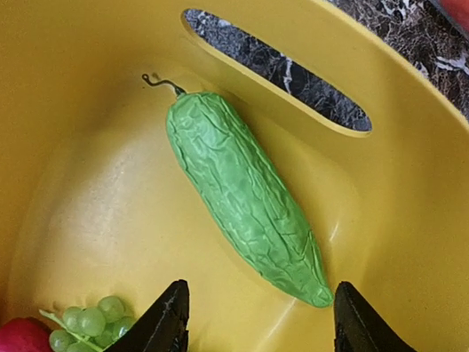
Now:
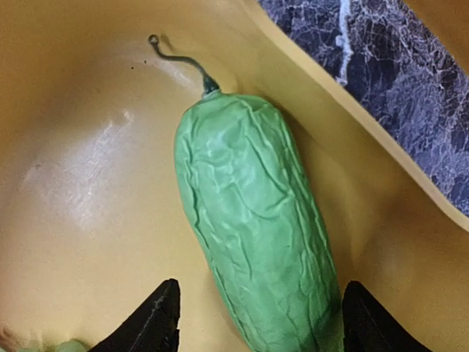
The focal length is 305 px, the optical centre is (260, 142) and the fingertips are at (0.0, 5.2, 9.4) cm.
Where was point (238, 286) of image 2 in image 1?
[218, 201]
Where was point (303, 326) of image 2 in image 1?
[267, 225]
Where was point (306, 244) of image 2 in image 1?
[249, 163]
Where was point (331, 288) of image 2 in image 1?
[283, 197]
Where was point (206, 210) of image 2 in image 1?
[188, 156]
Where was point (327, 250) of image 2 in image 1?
[272, 171]
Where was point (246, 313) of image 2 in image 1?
[228, 221]
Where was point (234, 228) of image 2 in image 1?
[204, 162]
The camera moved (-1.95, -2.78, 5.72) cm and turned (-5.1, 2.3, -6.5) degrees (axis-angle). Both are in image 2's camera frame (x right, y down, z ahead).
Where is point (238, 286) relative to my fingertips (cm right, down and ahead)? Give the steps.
Match in image 1: (218, 201)
Lens distortion: too large to triangulate
Depth by eye: about 8.1 cm
Right of the camera: about -0.6 cm
Down from the camera: about 4.2 cm
From the fingertips = (right, down, depth) - fingertips = (-0.6, 4.2, 8.1) - (0.0, 5.2, 9.4) = (-0.6, -1.0, -1.3) cm
Between the fingers? maybe
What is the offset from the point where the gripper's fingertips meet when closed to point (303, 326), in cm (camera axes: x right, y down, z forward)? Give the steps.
Match in image 1: (267, 225)
Lens distortion: too large to triangulate
Depth by eye: about 7.9 cm
Right of the camera: about 1.3 cm
Down from the camera: about 5.5 cm
From the fingertips = (right, down, depth) - fingertips = (1.3, 5.5, 7.9) - (0.0, 5.2, 9.4) = (1.3, 0.3, -1.5) cm
Between the fingers? yes
